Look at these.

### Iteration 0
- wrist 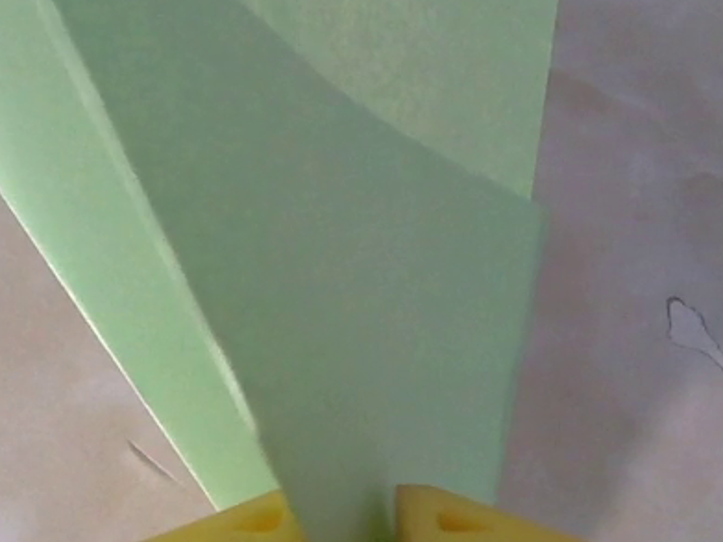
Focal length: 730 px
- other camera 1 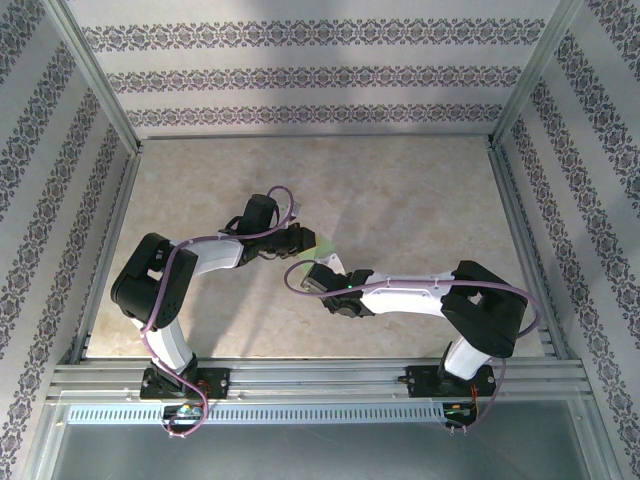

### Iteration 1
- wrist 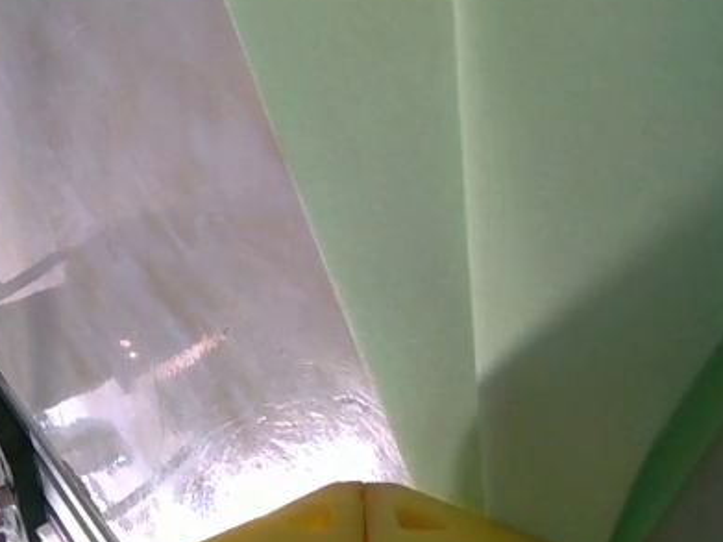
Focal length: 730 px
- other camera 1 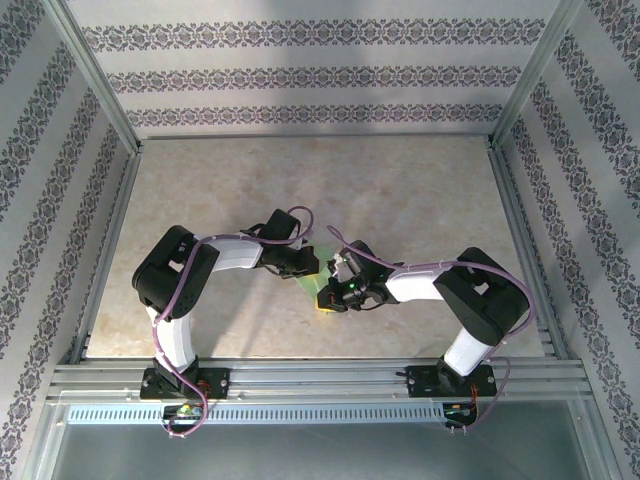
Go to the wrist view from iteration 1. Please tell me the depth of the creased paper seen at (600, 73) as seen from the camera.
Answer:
roughly 5.8 centimeters
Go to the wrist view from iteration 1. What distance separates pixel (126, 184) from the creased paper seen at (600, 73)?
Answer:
roughly 10.2 centimeters
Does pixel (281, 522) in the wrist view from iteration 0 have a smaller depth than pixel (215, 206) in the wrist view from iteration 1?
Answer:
yep
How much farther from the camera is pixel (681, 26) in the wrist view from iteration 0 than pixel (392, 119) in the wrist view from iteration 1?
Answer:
4.8 centimeters
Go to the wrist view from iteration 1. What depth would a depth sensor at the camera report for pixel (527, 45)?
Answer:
roughly 6.2 centimeters
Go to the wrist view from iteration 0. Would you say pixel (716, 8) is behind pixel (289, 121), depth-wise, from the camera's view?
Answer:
yep
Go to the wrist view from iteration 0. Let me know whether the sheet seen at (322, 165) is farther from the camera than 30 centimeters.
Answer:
nope
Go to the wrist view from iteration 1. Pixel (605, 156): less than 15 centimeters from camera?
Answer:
yep
